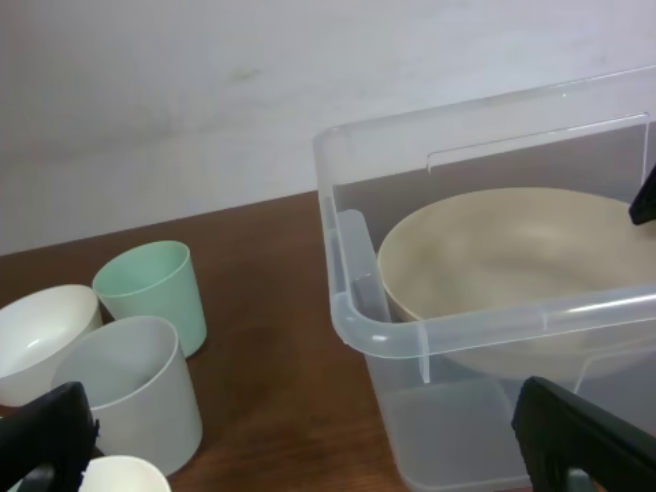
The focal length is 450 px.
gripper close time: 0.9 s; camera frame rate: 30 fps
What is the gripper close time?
The gripper close time is 0.9 s.

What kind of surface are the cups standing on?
They are standing on a dark brown surface that looks like wood.

Depth reading at the green cup at (153, 290) (centimetres)?
The green cup at (153, 290) is at a depth of 31.4 cm.

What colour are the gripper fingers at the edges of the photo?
Black

I want to know how far the white bowl at (25, 343) is from the camera. Give it in centimetres.
The camera sees the white bowl at (25, 343) at a depth of 39.6 cm.

I want to know how far the large cream bowl at (526, 260) is from the camera. Give it in centimetres.
The camera is separated from the large cream bowl at (526, 260) by 37.0 cm.

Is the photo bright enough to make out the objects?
Yes, the lighting is good enough to see the objects clearly.

